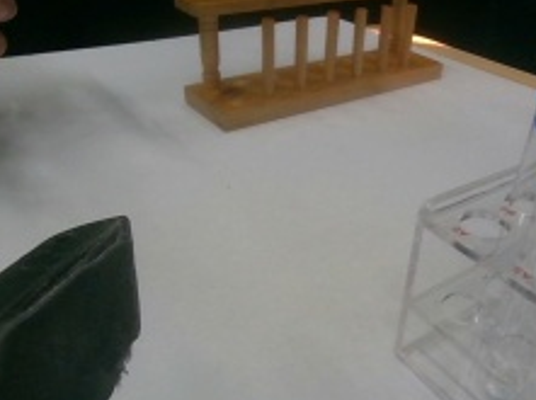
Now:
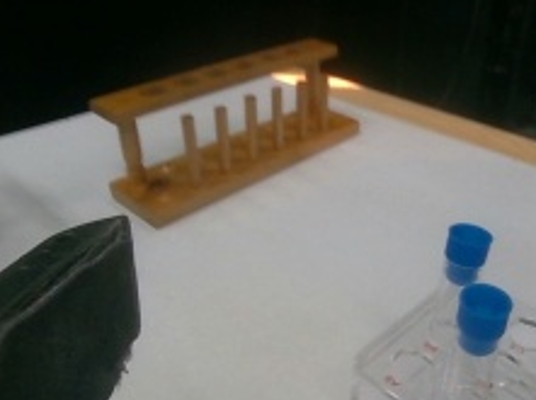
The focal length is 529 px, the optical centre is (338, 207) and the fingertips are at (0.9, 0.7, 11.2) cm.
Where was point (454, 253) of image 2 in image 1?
out of view
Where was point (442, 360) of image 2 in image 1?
[520, 223]
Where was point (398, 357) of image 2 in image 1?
[470, 218]
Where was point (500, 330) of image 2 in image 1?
out of view
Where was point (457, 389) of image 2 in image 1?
out of view
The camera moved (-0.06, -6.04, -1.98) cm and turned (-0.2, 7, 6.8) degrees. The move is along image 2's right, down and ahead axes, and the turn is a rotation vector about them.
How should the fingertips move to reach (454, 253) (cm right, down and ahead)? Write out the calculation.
Same point in image 1: out of view, so can't triangulate
Depth ≈ 19.5 cm
Right of the camera = (x - centre x) * depth / focal length = (454 - 338) * 19.5 / 529 = 4.3 cm
Down from the camera = (y - centre y) * depth / focal length = (253 - 207) * 19.5 / 529 = 1.7 cm
Offset = (right, down, depth) - fingertips = (4.3, 1.7, 19.5) - (0.9, 0.7, 11.2) = (3.4, 1.0, 8.3) cm
Would closing now pinch that exact spot? no
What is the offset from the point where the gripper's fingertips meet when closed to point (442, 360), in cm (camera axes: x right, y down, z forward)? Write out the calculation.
Same point in image 1: (520, 223)
Lens distortion: small
Without the rotation = (520, 223) rotated by (0.2, -7, -6.8) degrees = (451, 203)
Disparity in y = 203 - 360 = -157 px
Pixels from centre = 203 - 207 = -4 px
Depth = (focal length * move down - pixels from centre * move ahead) / disparity = (529 * (-6.04) - (-4) * (-1.98)) / (-157) = (-3195.16 - 7.92) / (-157) = -3203.08 / (-157) = 20.4 cm
Right of the camera = (x - centre x) * depth / focal length = (442 - 338) * 20.4 / 529 = 4.0 cm
Down from the camera = (y - centre y) * depth / focal length = (360 - 207) * 20.4 / 529 = 5.9 cm
Offset = (right, down, depth) - fingertips = (4.0, 5.9, 20.4) - (0.9, 0.7, 11.2) = (3.1, 5.2, 9.2) cm
Would closing now pinch that exact spot? no
